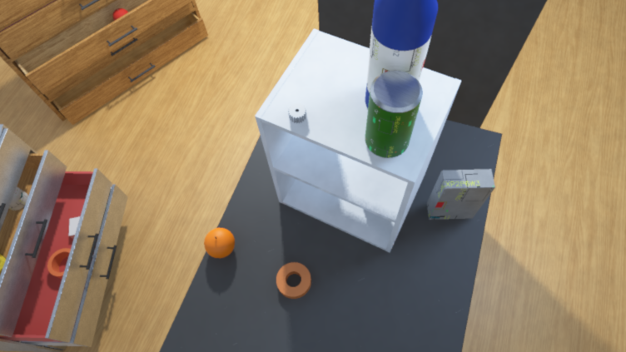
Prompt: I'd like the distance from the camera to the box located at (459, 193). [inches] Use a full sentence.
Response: In this image, the depth of the box located at (459, 193) is roughly 32.8 inches.

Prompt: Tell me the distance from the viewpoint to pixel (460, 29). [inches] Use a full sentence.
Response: Seen from the camera, pixel (460, 29) lies at a depth of 46.4 inches.

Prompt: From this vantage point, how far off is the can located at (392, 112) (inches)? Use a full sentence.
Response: The image puts the can located at (392, 112) at a depth of 21.5 inches.

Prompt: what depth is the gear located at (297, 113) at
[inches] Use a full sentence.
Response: The gear located at (297, 113) is at a depth of 26.6 inches.

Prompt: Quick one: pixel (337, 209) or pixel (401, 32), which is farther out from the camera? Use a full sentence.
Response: Of pixel (401, 32) and pixel (337, 209), the one sitting further away is pixel (337, 209).

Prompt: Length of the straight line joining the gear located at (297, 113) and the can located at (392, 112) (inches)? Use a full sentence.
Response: The distance of the gear located at (297, 113) from the can located at (392, 112) is about 7.0 inches.

